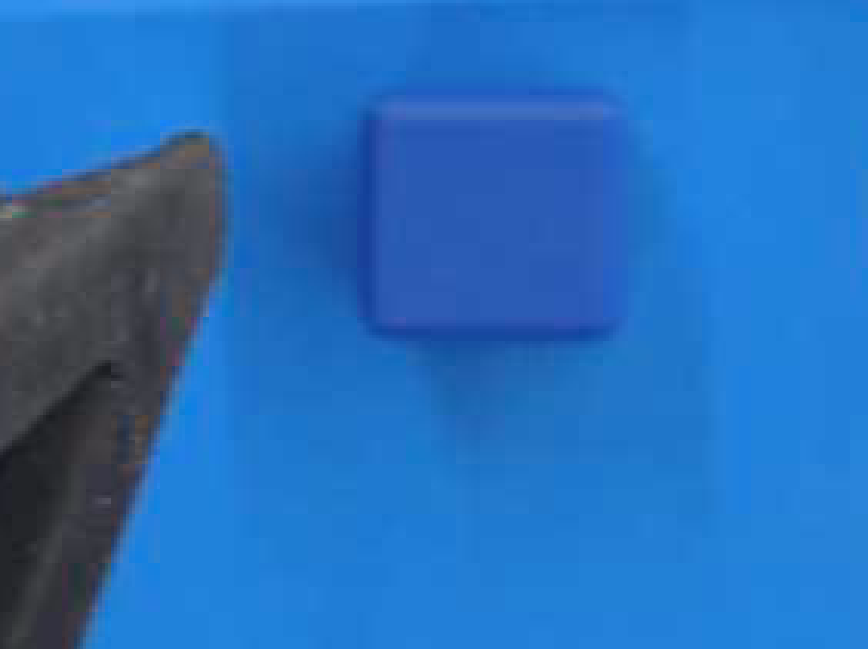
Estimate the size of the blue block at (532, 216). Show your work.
True span ≈ 4.2 cm
Endpoints: (361, 216), (626, 216)
Span in the image = 626 - 361 = 265 px
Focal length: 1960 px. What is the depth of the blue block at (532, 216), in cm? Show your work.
Distance from the camera = focal length * true span / span in the image = 1960 * 4.2 / 265 = 31.1 cm
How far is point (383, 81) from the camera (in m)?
0.355
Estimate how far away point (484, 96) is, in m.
0.316
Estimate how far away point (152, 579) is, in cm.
35.5
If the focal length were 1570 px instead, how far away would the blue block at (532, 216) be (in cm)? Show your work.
Distance from the camera = focal length * true span / span in the image = 1570 * 4.2 / 265 = 24.9 cm
